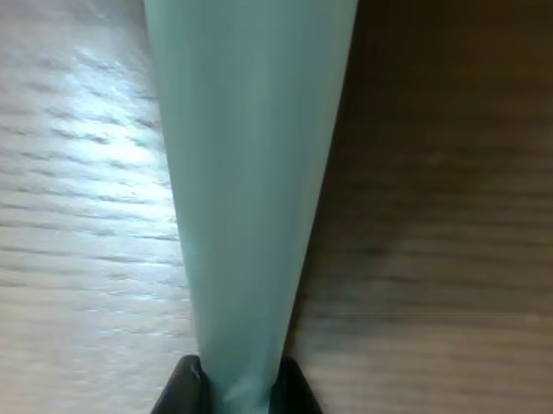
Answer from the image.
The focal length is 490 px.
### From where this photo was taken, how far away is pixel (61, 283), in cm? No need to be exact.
It's about 9 centimetres away.

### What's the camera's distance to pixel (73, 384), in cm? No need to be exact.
Looks like 11 centimetres.

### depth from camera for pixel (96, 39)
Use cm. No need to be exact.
6 centimetres.

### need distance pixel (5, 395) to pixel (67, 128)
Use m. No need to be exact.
roughly 0.09 metres

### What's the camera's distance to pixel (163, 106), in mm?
About 65 millimetres.

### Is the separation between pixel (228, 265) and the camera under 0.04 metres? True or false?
false

